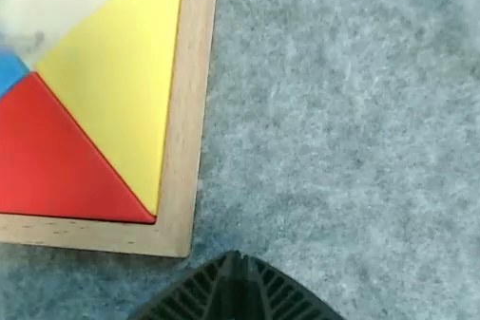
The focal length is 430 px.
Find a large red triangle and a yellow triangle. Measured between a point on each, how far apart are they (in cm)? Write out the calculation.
Large red triangle: at (24, 160), depth ≈ 14.0 cm
Yellow triangle: at (108, 71), depth ≈ 14.2 cm
Difference across the image ≈ 4.0 cm
Depth difference = 14.2 − 14.0 = 0.2 cm
Straight-line distance = √(difference across the image² + depth difference²) = √(4.0² + 0.2²) = 4.0 cm
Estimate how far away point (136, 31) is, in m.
0.144
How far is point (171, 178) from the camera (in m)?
0.137
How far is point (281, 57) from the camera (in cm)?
14.8
